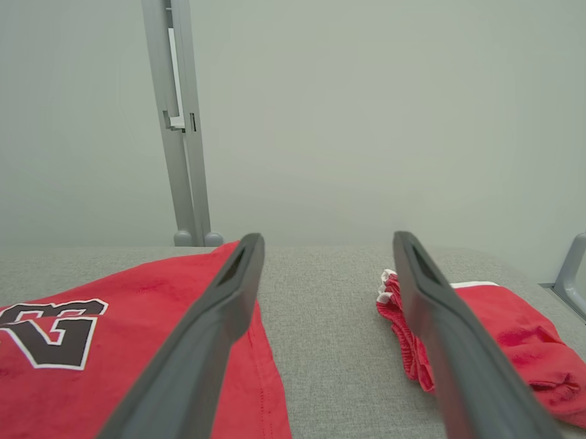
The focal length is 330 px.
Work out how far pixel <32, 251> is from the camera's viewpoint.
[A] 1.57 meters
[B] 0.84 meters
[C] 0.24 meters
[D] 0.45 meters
D

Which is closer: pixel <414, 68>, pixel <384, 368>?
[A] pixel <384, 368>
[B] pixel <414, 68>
A

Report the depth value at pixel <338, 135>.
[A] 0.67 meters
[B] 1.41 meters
A

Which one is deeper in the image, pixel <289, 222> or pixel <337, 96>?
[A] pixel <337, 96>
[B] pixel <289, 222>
B

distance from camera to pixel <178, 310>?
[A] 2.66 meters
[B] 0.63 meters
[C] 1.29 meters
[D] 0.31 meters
D

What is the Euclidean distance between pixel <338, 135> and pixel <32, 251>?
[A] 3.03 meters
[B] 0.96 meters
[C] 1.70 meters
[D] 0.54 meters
D

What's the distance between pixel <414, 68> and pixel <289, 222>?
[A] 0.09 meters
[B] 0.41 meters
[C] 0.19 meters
B

